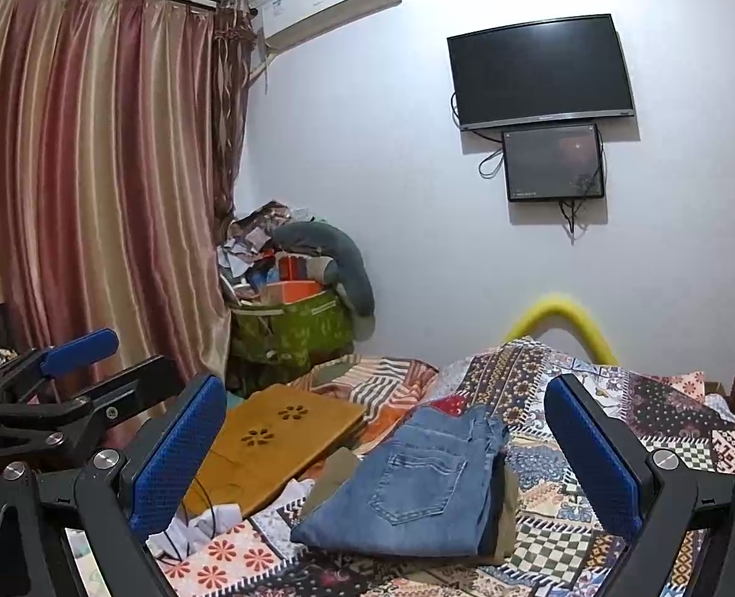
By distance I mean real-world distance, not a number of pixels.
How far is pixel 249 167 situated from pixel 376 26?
3.780 feet

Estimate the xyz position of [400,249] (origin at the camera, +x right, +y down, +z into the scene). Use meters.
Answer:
(0.158, -0.230, 1.804)

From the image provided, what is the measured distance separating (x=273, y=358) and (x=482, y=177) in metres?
1.25

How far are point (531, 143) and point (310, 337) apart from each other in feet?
4.12

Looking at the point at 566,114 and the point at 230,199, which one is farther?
the point at 230,199

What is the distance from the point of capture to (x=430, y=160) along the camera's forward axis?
5.295 feet

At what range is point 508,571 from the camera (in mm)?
348

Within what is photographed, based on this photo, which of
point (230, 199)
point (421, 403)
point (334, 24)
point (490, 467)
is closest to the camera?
point (490, 467)

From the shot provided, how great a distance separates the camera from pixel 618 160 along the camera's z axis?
1181 mm

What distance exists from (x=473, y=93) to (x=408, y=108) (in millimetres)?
347

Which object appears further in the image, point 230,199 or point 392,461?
point 230,199

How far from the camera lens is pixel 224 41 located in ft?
5.90

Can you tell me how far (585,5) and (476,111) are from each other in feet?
2.35

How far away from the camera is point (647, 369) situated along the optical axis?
1.30 meters

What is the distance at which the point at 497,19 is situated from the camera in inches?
49.65

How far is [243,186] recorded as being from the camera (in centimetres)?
219.9

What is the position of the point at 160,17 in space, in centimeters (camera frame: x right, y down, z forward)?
(-120.5, -155.3, 148.9)

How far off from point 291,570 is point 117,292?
4.785ft

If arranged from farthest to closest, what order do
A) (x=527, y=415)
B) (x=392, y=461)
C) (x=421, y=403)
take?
(x=421, y=403) → (x=527, y=415) → (x=392, y=461)

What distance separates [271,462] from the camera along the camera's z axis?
76.2cm

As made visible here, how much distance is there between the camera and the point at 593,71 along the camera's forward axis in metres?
1.07

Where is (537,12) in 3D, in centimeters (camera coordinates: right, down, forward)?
(70.8, -119.8, 115.9)

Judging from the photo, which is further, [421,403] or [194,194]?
[194,194]
